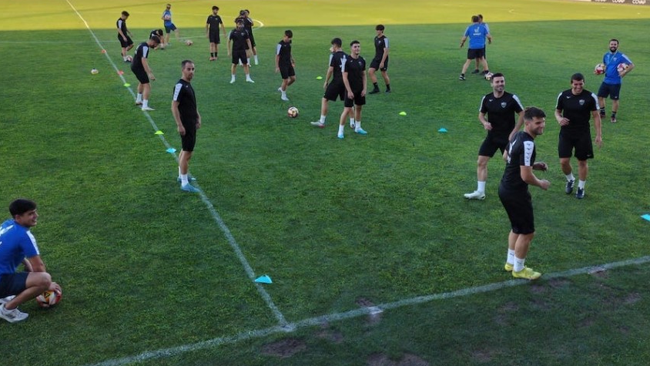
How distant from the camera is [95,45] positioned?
26754 mm

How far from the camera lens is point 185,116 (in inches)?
373

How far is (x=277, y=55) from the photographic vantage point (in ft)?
52.9

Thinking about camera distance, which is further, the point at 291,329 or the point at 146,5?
the point at 146,5

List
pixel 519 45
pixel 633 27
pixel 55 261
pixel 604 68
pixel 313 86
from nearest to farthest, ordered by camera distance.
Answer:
pixel 55 261 → pixel 604 68 → pixel 313 86 → pixel 519 45 → pixel 633 27

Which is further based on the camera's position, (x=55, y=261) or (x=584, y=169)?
(x=584, y=169)

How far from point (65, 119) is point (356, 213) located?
868 centimetres

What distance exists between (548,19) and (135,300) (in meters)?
40.7

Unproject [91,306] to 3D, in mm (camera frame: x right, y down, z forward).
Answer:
(-2484, 1308, 6368)

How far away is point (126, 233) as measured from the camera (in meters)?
8.13

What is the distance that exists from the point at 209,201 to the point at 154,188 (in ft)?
3.77

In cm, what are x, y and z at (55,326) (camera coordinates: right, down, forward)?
(-271, 144, 604)

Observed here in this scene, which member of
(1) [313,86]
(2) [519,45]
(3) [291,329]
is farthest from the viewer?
(2) [519,45]

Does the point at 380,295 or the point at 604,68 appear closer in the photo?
the point at 380,295

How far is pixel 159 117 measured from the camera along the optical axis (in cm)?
1445

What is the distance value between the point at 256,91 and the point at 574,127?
409 inches

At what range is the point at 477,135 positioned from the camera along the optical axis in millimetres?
13287

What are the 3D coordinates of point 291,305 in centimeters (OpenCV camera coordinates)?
(-36, 132, 647)

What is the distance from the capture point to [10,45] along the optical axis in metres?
26.1

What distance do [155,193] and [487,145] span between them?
5.35 meters

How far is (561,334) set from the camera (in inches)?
236

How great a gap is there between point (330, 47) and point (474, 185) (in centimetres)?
1782

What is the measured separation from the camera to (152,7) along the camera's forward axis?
47954 millimetres
